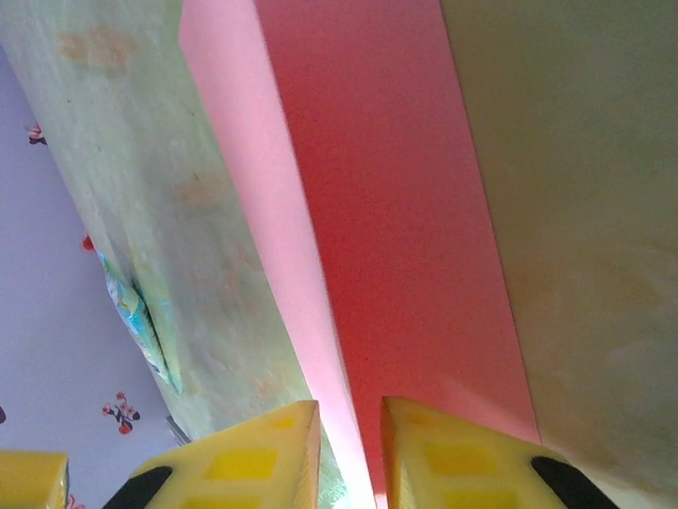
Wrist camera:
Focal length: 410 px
How far into the scene is pixel (150,325), counting from the camera? ~17 inches
Range to pixel (160,24)? ~6 inches
What margin of depth does pixel (92,51) have over pixel (468,283)? ~6 inches
Tell me the distance from the camera to pixel (530,358). ~3 inches
